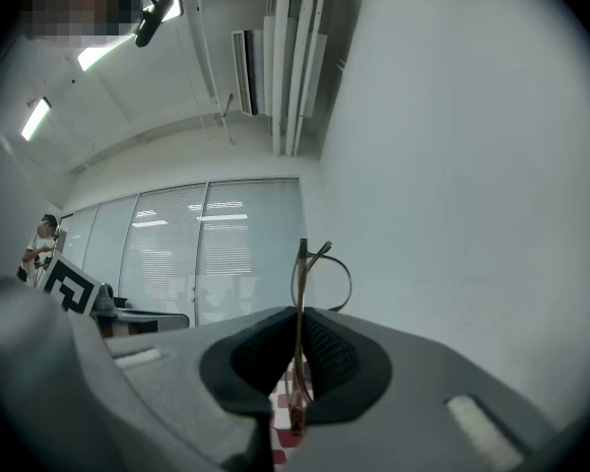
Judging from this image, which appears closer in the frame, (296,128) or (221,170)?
(296,128)

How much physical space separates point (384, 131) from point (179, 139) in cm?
282.3

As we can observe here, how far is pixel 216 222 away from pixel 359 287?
1.448m

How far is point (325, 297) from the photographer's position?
1301 millimetres

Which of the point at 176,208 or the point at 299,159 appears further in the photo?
the point at 299,159

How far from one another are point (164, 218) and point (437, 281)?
230.9 cm

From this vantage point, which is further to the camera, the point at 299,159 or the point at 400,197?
the point at 299,159

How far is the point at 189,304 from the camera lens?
1.212 m

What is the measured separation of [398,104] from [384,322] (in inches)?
44.50

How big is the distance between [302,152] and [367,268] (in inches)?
66.14

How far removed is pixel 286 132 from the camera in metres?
1.575

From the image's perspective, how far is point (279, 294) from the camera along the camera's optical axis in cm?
131.0

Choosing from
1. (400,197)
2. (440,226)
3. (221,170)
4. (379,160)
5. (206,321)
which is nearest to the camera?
(440,226)

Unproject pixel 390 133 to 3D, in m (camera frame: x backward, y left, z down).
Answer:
(-0.606, -0.478, -0.518)

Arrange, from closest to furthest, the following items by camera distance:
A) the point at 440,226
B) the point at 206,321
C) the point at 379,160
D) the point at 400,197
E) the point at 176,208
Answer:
1. the point at 440,226
2. the point at 400,197
3. the point at 379,160
4. the point at 206,321
5. the point at 176,208

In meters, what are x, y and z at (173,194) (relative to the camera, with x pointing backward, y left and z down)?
(-1.575, 1.496, -0.500)

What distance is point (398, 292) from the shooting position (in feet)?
2.055

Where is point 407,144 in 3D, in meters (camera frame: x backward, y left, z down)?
(-0.515, -0.491, -0.401)

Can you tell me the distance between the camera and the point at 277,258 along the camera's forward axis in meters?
1.420

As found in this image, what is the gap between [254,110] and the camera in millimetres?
1359

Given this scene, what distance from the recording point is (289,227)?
5.018ft

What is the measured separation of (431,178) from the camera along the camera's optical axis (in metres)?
0.433

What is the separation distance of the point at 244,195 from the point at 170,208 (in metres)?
0.919
